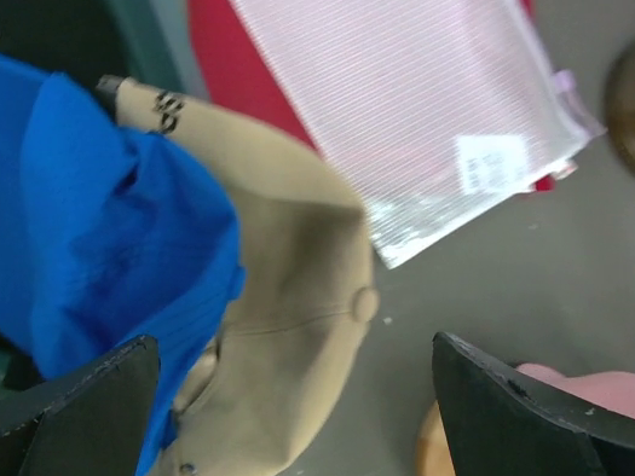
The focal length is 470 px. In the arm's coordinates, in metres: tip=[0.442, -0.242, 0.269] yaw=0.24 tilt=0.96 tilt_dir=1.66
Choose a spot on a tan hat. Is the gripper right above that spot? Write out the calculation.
Tan hat: at (261, 393)
Spot straight below the gripper: (257, 335)
Error right in the picture ~ 0.002 m
Error up in the picture ~ -0.029 m
Picture right, in the arm's axes = (cos(yaw), sin(yaw)) = (cos(0.24), sin(0.24)) = (0.971, 0.238)
Picture up, in the arm's axes = (-sin(yaw), cos(yaw)) = (-0.238, 0.971)
Move = error right * picture right + error up * picture up = 0.002 * (0.971, 0.238) + (-0.029) * (-0.238, 0.971) = (0.009, -0.028) m
Goal = tip + move = (0.442, -0.242) + (0.009, -0.028) = (0.451, -0.270) m
Length of the move = sqrt(0.009**2 + (-0.028)**2) = 0.029 m
Lined up (within 0.02 m)? 0.029 >= 0.02, so no
